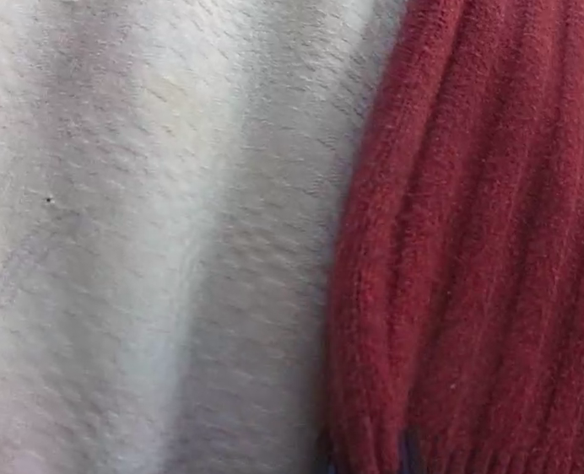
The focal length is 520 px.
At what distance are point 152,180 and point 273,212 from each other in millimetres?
31

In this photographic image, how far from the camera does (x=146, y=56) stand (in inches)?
4.87

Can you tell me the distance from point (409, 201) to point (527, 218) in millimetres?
44

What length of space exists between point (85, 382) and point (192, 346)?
1.03 inches

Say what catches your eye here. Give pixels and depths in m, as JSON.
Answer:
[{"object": "white bed", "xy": [29, 148], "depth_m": 0.109}]

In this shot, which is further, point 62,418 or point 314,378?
point 314,378

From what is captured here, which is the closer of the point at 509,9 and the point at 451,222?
the point at 451,222

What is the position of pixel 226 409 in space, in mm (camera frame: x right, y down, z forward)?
(-16, 39, 115)

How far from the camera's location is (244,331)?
12.0 cm

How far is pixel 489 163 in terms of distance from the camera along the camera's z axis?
152 millimetres

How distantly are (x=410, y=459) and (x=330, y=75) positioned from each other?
0.342 feet

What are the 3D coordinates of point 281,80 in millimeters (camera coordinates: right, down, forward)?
(-4, -43, 138)

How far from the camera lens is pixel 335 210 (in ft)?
0.44

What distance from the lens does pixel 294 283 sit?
127 mm

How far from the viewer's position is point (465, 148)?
150 millimetres

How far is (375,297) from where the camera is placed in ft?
0.40

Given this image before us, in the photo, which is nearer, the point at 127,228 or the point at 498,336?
the point at 127,228

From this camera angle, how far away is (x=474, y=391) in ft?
0.44
